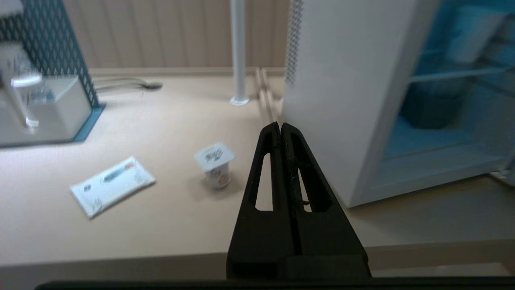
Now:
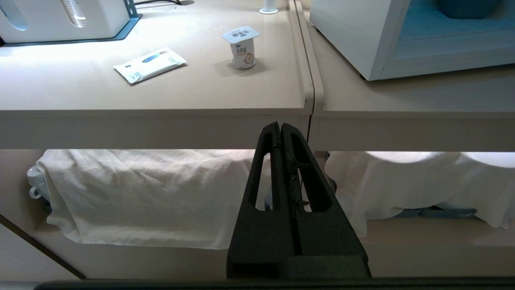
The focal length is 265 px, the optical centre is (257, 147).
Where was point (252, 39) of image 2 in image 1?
[226, 163]
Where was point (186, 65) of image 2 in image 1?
[154, 184]
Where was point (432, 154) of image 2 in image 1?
hidden
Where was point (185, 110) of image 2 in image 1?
[155, 258]
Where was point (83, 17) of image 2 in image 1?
[37, 121]
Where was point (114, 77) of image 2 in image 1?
[70, 206]
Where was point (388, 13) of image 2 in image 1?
[365, 158]
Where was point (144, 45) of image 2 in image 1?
[107, 152]
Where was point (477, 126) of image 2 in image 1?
[455, 251]
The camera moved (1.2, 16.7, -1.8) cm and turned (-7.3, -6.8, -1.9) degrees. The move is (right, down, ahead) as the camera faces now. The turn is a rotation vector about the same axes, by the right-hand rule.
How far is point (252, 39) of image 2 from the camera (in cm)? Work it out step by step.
Same point in image 1: (226, 163)
Lens distortion: small
Without the rotation = (226, 163) rotated by (7.3, 6.8, 1.9) degrees = (258, 129)
Parallax in y = 129 - 39 = 90 px
Pixels from centre = 129 - 147 = -18 px
Depth = (focal length · move down - pixels from centre · move ahead) / parallax = (265 · 16.7 - (-18) · (-1.8)) / 90 = (4425.5 - 32.4) / 90 = 4393.1 / 90 = 48.8 cm
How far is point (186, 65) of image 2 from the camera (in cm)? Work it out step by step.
Same point in image 1: (154, 184)
Lens distortion: small
Without the rotation = (154, 184) rotated by (7.3, 6.8, 1.9) degrees = (189, 146)
Parallax in y = 146 - 65 = 81 px
Pixels from centre = 146 - 147 = -1 px
Depth = (focal length · move down - pixels from centre · move ahead) / parallax = (265 · 16.7 - (-1) · (-1.8)) / 81 = (4425.5 - 1.8) / 81 = 4423.7 / 81 = 54.6 cm
